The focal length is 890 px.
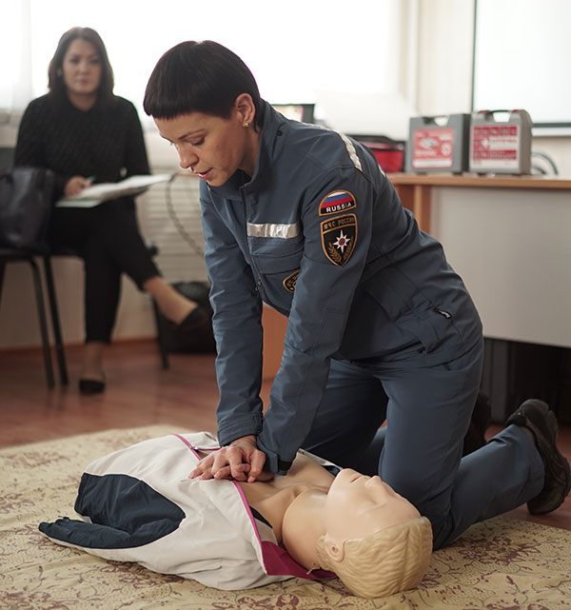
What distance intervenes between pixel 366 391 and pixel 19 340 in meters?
2.25

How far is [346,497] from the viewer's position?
4.29 feet

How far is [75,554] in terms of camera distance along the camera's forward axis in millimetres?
1530

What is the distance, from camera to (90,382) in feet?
9.84

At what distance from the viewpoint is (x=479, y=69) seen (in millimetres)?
4277

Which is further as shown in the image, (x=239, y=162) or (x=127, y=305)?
(x=127, y=305)

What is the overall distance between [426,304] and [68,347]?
8.28 ft

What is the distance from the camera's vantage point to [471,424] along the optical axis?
1.83 m

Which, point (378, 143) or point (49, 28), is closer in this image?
point (378, 143)

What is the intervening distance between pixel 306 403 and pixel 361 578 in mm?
283

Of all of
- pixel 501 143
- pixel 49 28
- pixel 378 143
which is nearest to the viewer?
pixel 501 143

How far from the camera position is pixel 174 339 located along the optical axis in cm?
378

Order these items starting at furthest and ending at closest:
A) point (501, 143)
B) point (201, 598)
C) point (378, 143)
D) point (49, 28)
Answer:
point (49, 28), point (378, 143), point (501, 143), point (201, 598)

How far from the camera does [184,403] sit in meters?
2.86

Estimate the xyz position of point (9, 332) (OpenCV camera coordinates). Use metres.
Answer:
(-1.11, 0.11, 3.55)

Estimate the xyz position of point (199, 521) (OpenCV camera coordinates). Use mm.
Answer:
(-133, 333, 1368)

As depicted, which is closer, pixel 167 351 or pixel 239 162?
pixel 239 162

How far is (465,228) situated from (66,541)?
4.91ft

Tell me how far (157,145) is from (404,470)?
267 centimetres

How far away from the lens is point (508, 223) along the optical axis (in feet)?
8.04

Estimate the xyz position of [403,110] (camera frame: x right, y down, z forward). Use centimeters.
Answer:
(45, -73, 334)

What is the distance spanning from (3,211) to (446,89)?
243 centimetres

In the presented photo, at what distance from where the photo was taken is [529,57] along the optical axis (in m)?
4.07
